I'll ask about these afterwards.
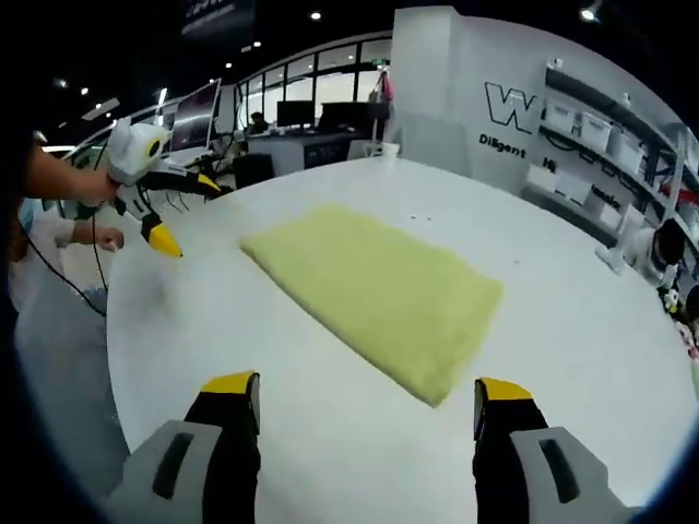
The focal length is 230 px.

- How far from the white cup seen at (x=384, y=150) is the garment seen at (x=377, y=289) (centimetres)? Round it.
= 80
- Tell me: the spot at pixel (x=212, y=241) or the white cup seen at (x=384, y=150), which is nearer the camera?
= spot at pixel (x=212, y=241)
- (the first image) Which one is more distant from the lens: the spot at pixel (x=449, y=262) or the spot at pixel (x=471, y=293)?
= spot at pixel (x=449, y=262)
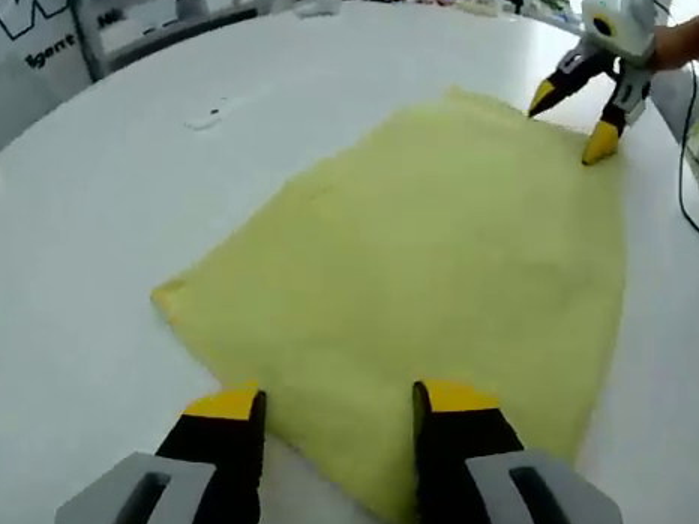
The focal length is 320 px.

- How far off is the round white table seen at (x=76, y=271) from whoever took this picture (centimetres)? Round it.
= 17
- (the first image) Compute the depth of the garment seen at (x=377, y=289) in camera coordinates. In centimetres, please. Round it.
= 28
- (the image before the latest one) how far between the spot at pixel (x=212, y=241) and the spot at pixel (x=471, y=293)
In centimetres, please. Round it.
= 44
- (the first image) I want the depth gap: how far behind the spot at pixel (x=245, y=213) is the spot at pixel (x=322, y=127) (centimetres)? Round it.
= 181
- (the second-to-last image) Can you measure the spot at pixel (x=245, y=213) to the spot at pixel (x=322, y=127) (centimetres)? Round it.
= 238
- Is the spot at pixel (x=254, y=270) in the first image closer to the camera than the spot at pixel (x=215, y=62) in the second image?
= yep
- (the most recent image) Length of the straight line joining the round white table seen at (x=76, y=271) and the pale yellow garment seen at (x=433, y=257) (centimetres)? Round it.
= 25
